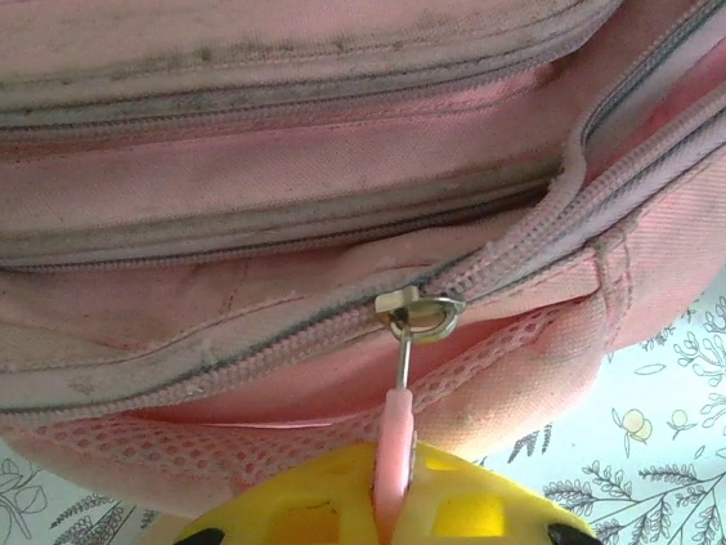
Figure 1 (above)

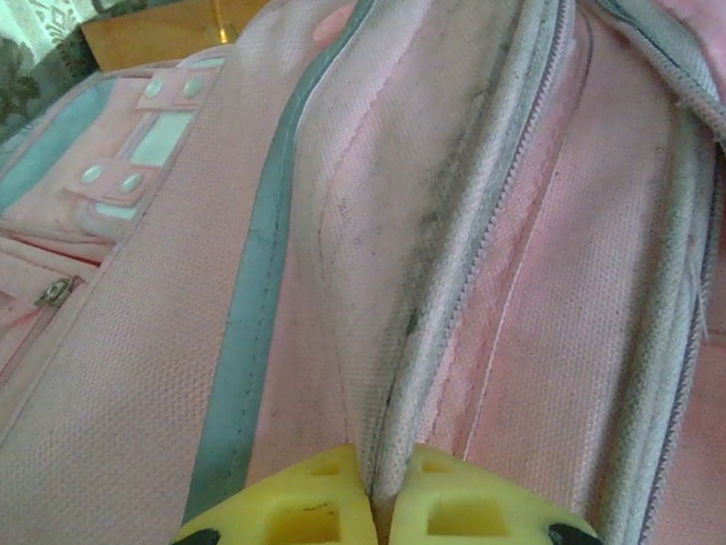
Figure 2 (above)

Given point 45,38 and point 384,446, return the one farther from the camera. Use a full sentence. Measured from the camera, the farther of point 45,38 and point 384,446 is point 45,38.
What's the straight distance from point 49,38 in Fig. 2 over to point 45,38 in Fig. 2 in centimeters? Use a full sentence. The segment joining point 49,38 in Fig. 2 and point 45,38 in Fig. 2 has a length of 0.3 cm.
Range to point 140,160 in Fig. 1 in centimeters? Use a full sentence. From the lens, point 140,160 in Fig. 1 is about 11.1 cm away.
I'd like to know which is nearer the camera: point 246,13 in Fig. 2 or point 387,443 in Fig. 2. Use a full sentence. Looking at point 246,13 in Fig. 2 and point 387,443 in Fig. 2, what sits nearer the lens is point 387,443 in Fig. 2.
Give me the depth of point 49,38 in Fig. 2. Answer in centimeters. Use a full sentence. Relative to the camera, point 49,38 in Fig. 2 sits at a depth of 42.3 cm.
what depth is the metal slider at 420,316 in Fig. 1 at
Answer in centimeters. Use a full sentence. The depth of the metal slider at 420,316 in Fig. 1 is 8.9 cm.
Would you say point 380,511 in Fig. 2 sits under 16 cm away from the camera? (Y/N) Y.
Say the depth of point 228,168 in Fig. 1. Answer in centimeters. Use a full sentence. The estimated depth of point 228,168 in Fig. 1 from the camera is 11.1 cm.
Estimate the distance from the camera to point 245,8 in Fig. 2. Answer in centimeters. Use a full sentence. Point 245,8 in Fig. 2 appears at a camera distance of 47.4 cm.
